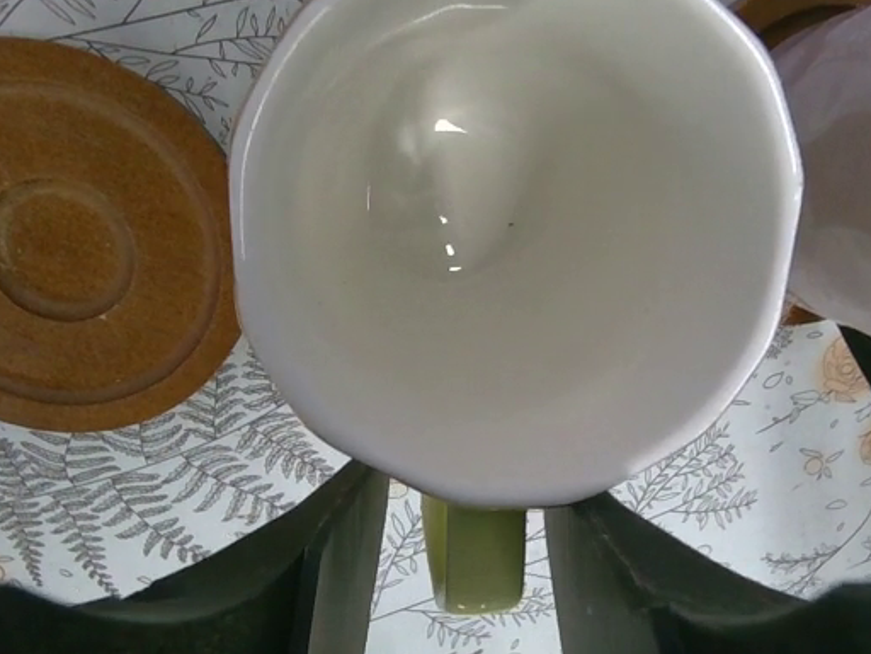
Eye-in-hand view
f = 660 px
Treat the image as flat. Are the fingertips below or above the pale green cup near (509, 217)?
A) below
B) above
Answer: A
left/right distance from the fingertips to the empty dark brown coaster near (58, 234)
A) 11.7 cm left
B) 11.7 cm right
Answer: A
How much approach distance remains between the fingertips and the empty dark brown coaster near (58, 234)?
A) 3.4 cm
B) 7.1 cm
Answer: B
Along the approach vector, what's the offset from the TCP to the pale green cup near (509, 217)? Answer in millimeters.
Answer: 13 mm.
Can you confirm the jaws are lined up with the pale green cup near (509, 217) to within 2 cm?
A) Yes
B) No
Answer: B
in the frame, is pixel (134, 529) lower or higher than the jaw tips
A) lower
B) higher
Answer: A
